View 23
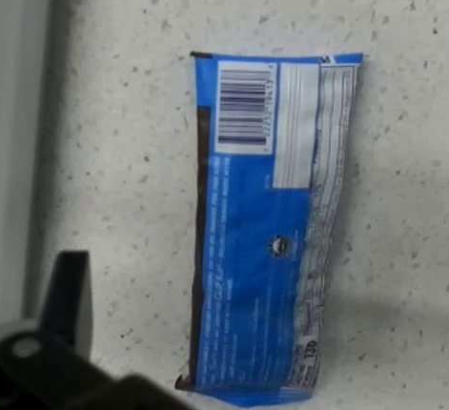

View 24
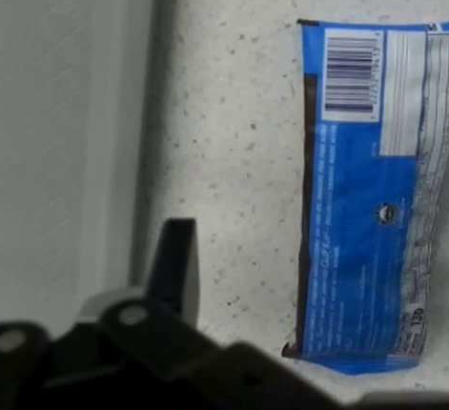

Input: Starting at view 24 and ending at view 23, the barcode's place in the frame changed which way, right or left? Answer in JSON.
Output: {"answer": "left"}
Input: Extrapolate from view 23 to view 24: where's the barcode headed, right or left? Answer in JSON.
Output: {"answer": "right"}
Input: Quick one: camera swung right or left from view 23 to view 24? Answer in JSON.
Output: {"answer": "left"}
